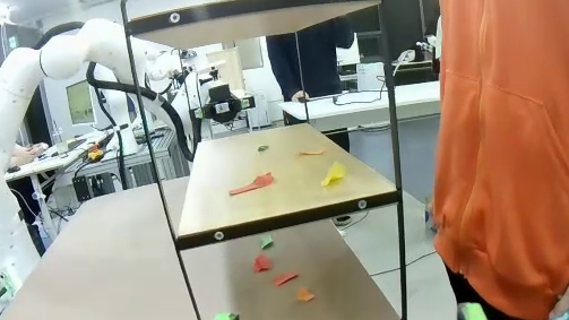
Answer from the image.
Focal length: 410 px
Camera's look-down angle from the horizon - 15 deg
